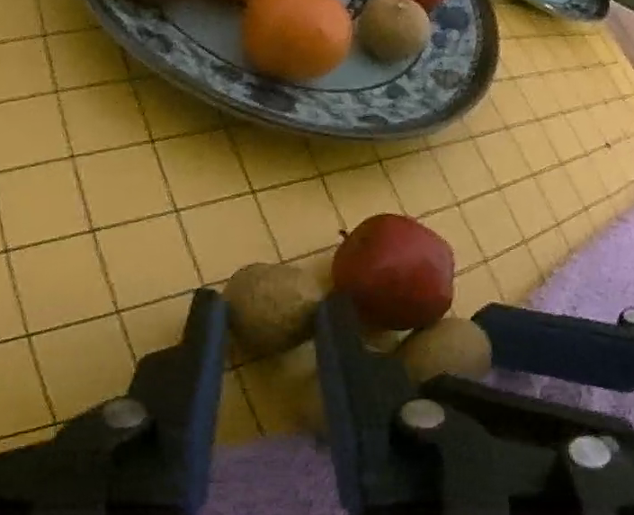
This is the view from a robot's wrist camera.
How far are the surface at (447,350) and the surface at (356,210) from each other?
~5.3 cm

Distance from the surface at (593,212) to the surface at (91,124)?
~20.1 cm

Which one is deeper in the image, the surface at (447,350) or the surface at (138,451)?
The surface at (447,350)

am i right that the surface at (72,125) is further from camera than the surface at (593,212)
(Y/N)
N

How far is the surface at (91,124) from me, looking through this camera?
~14.2 cm

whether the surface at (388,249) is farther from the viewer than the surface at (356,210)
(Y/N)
N

